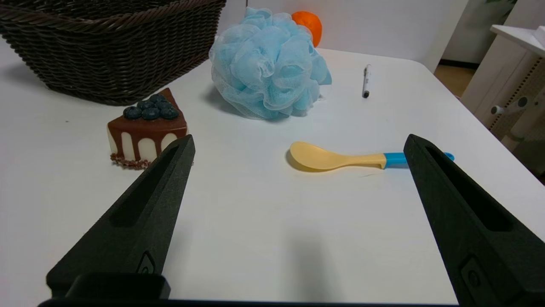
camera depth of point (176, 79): 16.2 inches
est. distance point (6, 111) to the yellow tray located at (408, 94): not found
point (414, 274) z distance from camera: 8.2 inches
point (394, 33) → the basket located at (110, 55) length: 20.7 inches
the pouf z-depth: 11.5 inches
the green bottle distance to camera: not in view
